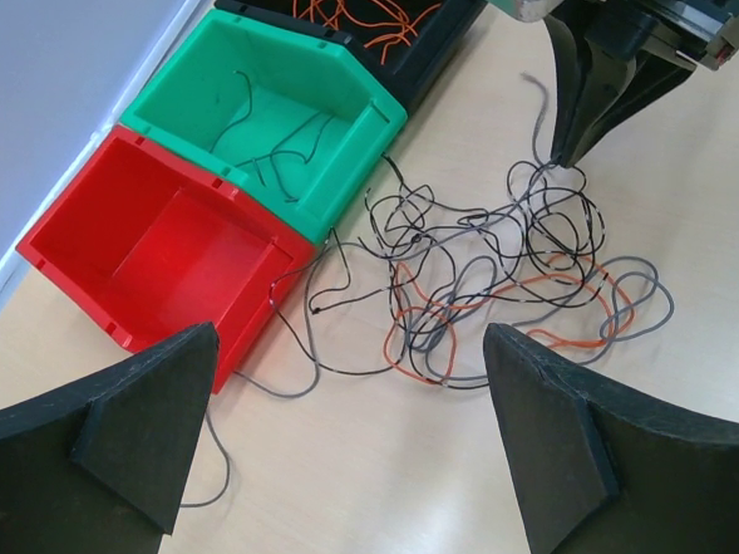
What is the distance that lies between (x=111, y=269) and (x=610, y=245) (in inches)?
15.09

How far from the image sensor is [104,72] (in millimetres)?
498

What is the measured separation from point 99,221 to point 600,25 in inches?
14.31

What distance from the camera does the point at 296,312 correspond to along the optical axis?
1.164 ft

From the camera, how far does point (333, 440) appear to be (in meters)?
0.314

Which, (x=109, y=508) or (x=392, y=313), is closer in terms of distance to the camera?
(x=109, y=508)

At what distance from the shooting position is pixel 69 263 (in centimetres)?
36.9

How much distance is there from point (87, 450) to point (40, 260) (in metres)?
0.315

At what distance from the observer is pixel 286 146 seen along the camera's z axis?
1.358ft

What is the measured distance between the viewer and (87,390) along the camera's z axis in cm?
9.2

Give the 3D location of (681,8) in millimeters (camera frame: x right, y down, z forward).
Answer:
(112, -96, 174)

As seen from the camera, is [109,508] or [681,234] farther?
[681,234]

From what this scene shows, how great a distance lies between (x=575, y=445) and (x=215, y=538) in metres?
0.296

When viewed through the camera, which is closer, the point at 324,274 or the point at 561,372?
the point at 561,372

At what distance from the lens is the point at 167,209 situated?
1.398 feet

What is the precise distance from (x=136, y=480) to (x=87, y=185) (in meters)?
0.329

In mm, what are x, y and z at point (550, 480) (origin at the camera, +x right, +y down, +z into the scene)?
(37, 41, 99)

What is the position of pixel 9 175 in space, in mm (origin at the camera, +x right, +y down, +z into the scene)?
(-337, -95, 454)

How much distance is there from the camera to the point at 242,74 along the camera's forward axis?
0.427 metres

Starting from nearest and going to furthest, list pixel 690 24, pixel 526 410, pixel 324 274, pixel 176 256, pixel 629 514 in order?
1. pixel 629 514
2. pixel 526 410
3. pixel 690 24
4. pixel 324 274
5. pixel 176 256

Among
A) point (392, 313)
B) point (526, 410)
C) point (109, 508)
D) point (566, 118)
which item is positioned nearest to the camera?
point (109, 508)

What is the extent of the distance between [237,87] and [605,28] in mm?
326

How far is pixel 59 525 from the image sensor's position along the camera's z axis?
7.5cm
